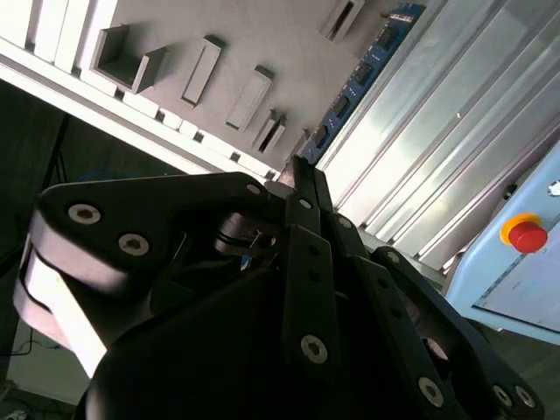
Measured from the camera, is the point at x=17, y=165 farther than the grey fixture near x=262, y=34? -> yes
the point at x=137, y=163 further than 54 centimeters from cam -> yes
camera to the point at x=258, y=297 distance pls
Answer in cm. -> 7.9
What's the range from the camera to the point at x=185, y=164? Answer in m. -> 0.348
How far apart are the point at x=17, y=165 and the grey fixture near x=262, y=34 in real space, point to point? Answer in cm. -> 137.0
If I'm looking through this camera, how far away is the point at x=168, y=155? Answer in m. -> 0.344
